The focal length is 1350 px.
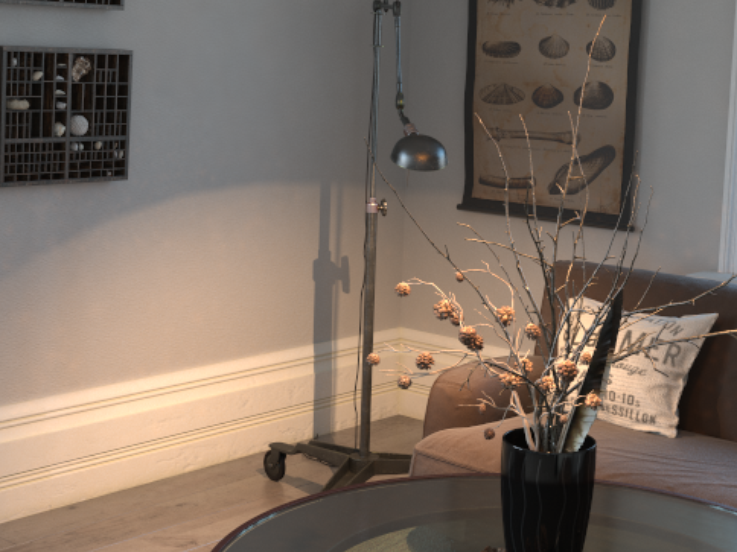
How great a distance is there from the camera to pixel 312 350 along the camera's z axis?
17.0 feet

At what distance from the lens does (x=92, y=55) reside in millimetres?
4181

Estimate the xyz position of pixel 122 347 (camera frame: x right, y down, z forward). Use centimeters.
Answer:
(-81, 24, 451)

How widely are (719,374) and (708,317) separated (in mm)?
178

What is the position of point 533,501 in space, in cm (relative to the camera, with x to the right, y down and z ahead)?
(30, 41, 248)

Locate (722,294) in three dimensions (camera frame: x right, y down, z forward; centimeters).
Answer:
(104, 5, 392)

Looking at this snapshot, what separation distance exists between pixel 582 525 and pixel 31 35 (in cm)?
243

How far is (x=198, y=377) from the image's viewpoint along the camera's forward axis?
187 inches

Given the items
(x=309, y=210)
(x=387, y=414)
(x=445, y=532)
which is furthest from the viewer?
(x=387, y=414)

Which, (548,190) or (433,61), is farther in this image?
(433,61)

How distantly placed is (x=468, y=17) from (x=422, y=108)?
0.44 m

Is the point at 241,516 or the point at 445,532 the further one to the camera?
the point at 241,516

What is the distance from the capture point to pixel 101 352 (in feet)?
14.6

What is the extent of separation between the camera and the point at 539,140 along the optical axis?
495 cm

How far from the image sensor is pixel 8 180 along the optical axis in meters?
4.07

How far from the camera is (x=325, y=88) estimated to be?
505cm

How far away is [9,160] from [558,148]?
1962 mm

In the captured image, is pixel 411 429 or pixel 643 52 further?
pixel 411 429

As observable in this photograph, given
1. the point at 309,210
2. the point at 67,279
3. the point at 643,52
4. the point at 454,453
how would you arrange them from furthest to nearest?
the point at 309,210
the point at 643,52
the point at 67,279
the point at 454,453

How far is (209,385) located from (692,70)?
6.56 ft

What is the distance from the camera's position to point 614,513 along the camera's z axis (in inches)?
116

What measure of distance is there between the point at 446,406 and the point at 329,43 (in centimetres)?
172

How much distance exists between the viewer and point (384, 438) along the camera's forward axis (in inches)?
205
